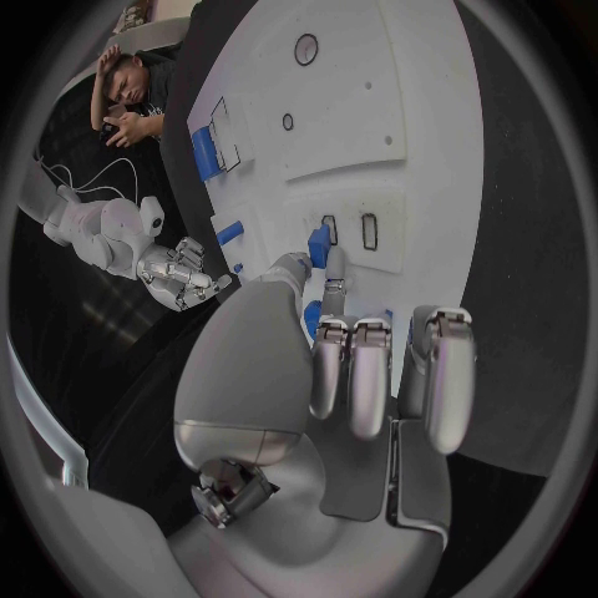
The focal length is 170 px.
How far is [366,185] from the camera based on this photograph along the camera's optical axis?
0.108 m

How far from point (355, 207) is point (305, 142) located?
0.059 metres

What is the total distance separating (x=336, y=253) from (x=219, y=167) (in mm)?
195

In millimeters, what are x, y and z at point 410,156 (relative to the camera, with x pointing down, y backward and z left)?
(-73, -78, -71)

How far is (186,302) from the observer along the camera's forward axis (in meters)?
0.252

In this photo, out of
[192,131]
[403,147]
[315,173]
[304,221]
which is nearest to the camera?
[403,147]

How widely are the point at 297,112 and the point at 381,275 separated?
0.132 metres

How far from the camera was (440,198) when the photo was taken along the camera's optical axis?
0.078m

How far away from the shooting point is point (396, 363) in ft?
0.564

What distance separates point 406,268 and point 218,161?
0.831 feet

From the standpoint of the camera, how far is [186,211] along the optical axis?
0.469m

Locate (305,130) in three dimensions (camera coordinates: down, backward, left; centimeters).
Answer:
(-10.6, -10.6, -0.4)

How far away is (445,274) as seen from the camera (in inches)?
3.82

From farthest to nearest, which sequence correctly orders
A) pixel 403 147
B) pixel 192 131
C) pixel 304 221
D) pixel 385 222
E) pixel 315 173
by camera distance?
pixel 192 131
pixel 304 221
pixel 315 173
pixel 385 222
pixel 403 147

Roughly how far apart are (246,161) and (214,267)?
1.338 ft

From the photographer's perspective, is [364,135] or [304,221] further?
[304,221]

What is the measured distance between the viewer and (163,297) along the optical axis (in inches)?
9.16

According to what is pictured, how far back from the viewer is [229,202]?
0.241 metres

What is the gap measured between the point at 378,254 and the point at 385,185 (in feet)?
0.143

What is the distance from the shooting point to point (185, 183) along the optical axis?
1.214 feet

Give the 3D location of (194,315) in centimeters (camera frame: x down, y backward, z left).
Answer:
(10.7, -112.2, 80.4)

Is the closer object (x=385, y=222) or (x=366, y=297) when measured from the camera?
(x=385, y=222)

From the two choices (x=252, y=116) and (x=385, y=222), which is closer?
(x=385, y=222)
